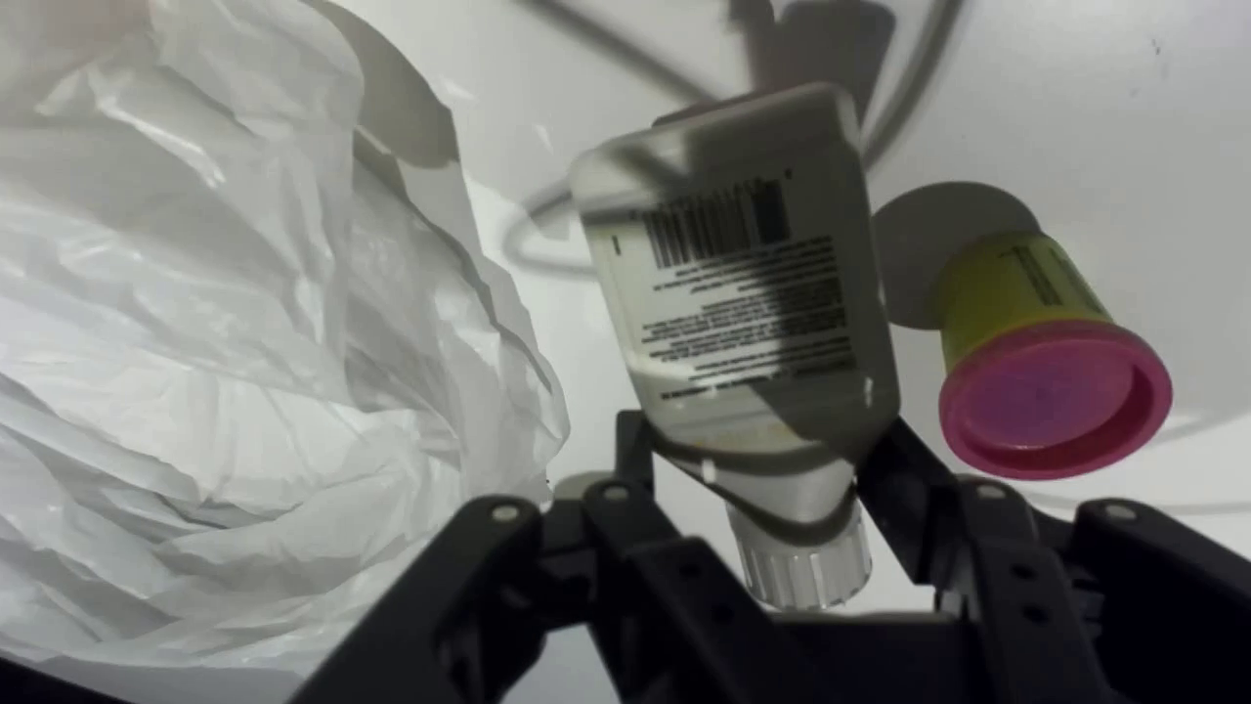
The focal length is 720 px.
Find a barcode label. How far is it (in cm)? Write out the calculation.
Pixel: (727, 221)
Edges: (649, 238), (785, 206)
Size in the image = sqrt((785 - 649)^2 + (238 - 206)^2) = 140 px
Real size ≈ 2.8 cm
Distance from the camera = focal length * real size / size in the image = 720 * 2.8 / 140 = 14.4 cm
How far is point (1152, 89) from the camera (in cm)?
17.8
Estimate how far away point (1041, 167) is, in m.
0.196
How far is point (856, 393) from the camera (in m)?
0.155
